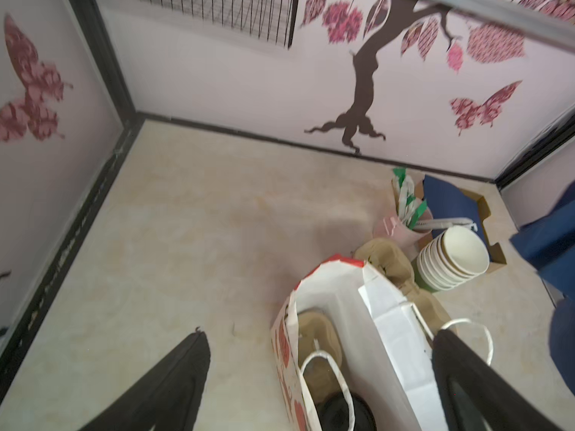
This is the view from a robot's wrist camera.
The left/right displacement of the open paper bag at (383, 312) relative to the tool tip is 0.082 meters right.
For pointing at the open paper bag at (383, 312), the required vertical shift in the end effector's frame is down.
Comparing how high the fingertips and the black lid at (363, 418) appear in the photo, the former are higher.
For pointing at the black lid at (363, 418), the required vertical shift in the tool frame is down.
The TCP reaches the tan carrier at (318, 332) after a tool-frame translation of 0.003 meters right, 0.324 meters down and 0.258 meters forward.
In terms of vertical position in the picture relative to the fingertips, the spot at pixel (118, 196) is further up.
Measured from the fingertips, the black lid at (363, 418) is 0.356 meters away.
